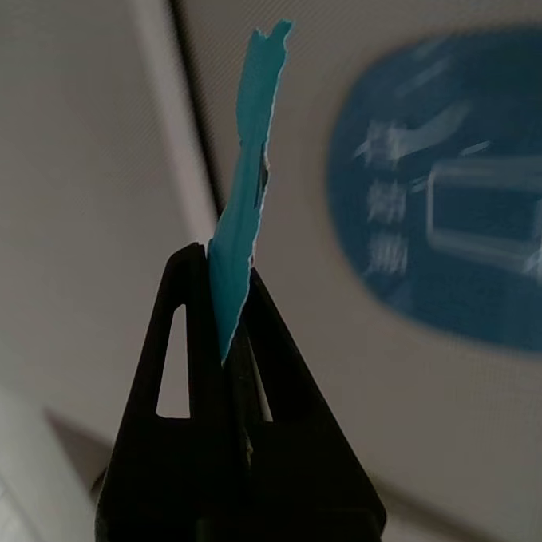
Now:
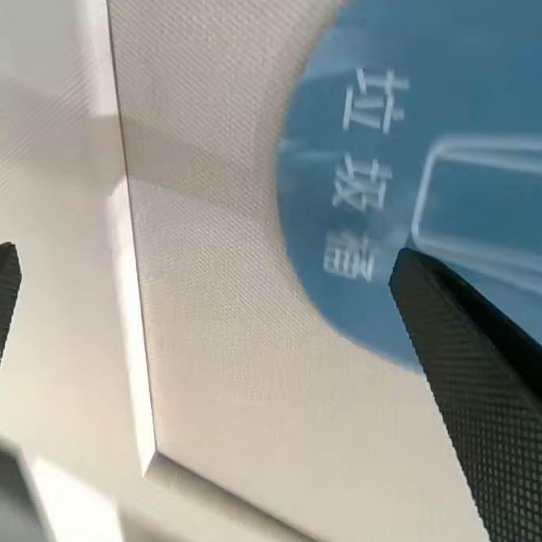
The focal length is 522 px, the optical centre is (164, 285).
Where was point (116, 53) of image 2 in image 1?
[205, 130]
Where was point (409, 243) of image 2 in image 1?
[431, 240]
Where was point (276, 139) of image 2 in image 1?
[323, 177]
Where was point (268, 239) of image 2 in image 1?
[329, 248]
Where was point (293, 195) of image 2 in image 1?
[342, 214]
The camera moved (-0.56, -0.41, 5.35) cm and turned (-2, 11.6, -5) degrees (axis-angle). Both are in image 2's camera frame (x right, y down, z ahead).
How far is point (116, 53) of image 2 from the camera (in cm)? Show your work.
Same point in image 1: (205, 130)
Lens distortion: small
With the camera's turn undone = (205, 130) rotated by (2, -11.6, 5) degrees = (113, 109)
Shift in y = 109 - 53 = 56 px
Pixels from centre = 109 - 285 = -176 px
Depth = (focal length · move down - pixels from centre · move ahead) / shift = (522 · (-0.41) - (-176) · 5.35) / 56 = (-214.02 - (-941.6)) / 56 = 727.58 / 56 = 13.0 cm
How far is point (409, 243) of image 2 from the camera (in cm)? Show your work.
Same point in image 1: (431, 240)
Lens distortion: small
With the camera's turn undone = (431, 240) rotated by (2, -11.6, 5) degrees = (313, 243)
Shift in x = 313 - 409 = -96 px
Pixels from centre = 313 - 164 = 149 px
Depth = (focal length · move right - pixels from centre · move ahead) / shift = (522 · (-0.56) - 149 · 5.35) / (-96) = (-292.32 - 797.15) / (-96) = -1089.47 / (-96) = 11.3 cm
